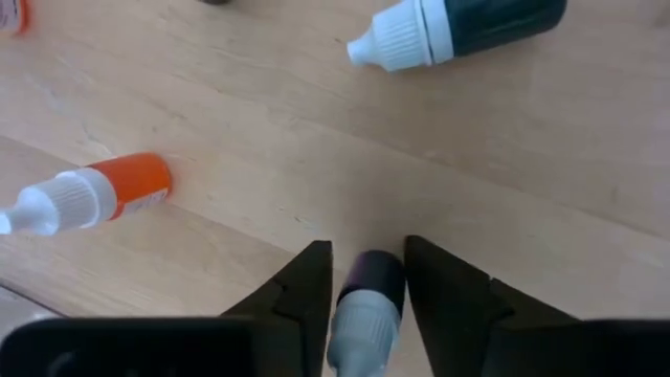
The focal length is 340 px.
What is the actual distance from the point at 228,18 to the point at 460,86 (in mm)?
76

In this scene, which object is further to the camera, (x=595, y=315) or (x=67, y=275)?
(x=67, y=275)

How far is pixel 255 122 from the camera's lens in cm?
11.5

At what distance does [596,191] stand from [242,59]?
0.372 feet

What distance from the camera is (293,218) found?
121mm

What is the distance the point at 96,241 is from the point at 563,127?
185mm

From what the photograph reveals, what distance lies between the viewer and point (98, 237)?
150 millimetres

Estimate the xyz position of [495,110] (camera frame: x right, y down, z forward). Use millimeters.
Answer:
(45, -23, 94)

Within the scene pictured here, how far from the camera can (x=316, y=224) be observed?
11.9 cm

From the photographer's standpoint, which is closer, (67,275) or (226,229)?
(226,229)

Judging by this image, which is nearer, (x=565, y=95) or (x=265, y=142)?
(x=565, y=95)

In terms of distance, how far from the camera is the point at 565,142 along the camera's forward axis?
9.2 cm

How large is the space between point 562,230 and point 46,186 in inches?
5.82

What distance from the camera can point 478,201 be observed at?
0.102 meters

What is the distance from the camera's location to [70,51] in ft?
0.421

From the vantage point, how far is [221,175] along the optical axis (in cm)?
12.4

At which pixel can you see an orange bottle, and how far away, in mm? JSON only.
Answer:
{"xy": [99, 194], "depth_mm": 102}

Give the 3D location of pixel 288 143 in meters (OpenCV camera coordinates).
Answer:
(-0.016, -0.016, 0.114)
